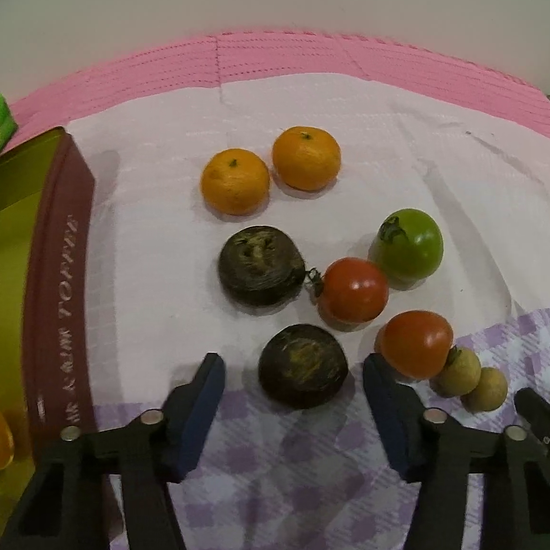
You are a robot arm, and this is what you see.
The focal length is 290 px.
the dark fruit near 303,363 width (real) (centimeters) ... 3.5
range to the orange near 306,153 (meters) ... 0.150
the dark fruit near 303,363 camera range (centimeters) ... 11.4
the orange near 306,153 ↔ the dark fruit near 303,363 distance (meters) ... 0.108
